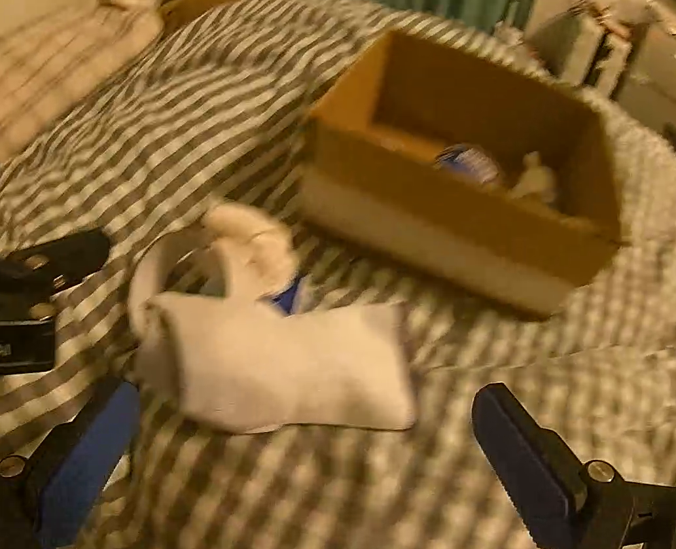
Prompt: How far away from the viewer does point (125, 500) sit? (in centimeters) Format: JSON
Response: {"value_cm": 17.4}

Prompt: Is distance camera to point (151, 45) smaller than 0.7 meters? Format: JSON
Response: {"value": true}

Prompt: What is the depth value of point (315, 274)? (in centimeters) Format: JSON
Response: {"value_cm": 30.3}

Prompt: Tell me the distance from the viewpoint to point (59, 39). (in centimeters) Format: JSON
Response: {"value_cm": 39.5}

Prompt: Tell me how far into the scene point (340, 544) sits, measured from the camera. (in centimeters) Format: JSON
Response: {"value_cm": 15.0}

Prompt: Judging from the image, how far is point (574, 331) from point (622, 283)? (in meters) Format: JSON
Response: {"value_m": 0.081}

